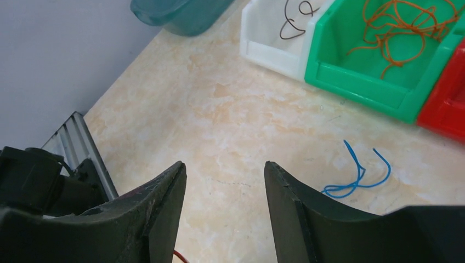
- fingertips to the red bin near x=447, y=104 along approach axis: 5.7 centimetres
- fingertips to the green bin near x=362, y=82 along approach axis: 10.9 centimetres
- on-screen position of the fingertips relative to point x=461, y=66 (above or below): below
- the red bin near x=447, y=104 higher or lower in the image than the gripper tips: higher
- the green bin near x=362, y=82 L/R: right
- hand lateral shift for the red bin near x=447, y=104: 17.5 centimetres to the right
